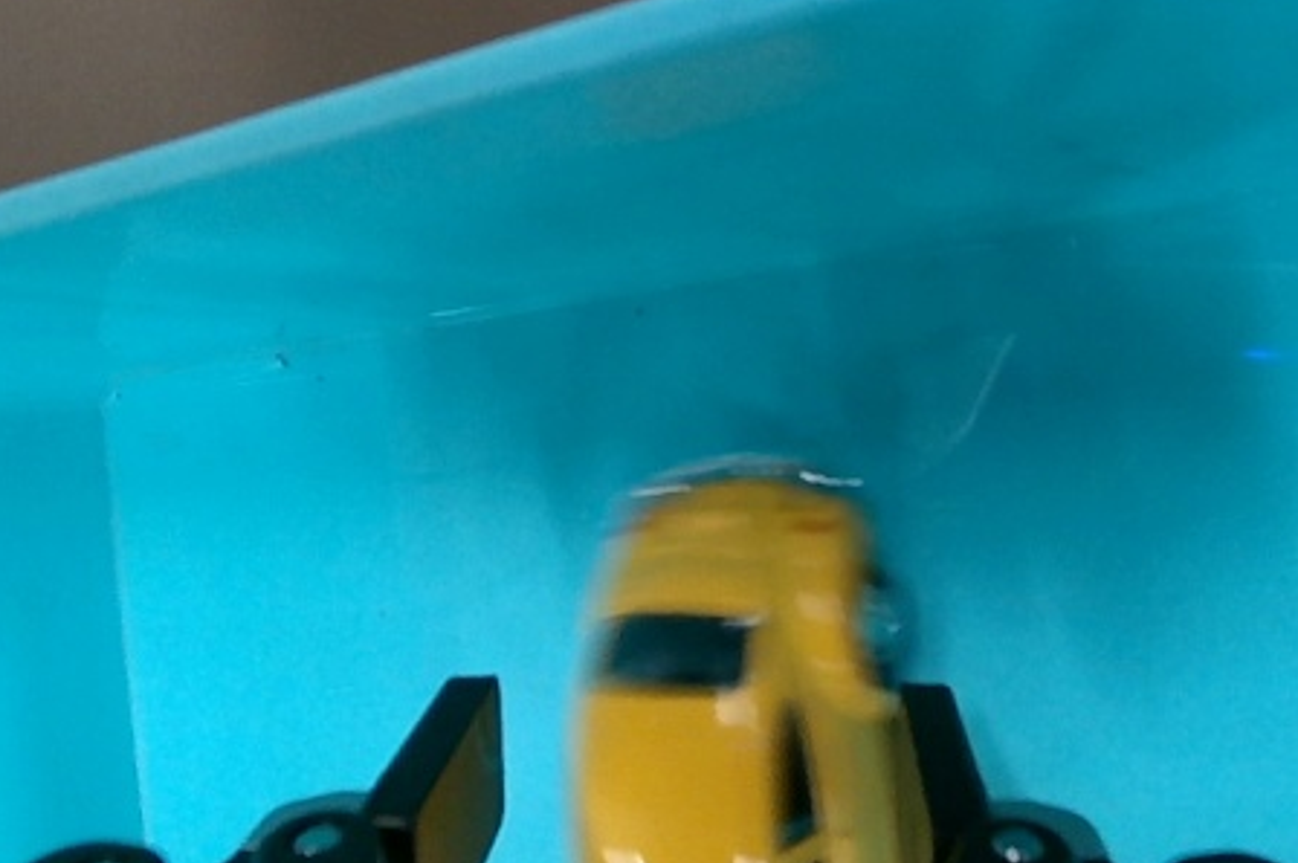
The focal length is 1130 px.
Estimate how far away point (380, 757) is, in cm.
22.9
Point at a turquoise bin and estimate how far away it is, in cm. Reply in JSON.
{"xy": [1198, 212], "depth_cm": 16.0}
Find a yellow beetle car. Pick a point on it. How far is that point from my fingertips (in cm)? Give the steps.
Where the fingertips would meet: pixel (703, 739), depth ≈ 16.4 cm
Yellow beetle car: pixel (754, 832), depth ≈ 13.2 cm
Ahead = object depth - fingertip depth = 13.2 - 16.4 = -3.2 cm
Right of the fingertips ≈ 0.8 cm
Down from the fingertips ≈ -0.1 cm
Straight-line distance = √(ahead² + right² + down²) = √((-3.2)² + 0.8² + (-0.1)²) = 3.3 cm
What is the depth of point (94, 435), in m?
0.26
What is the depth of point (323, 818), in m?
0.12
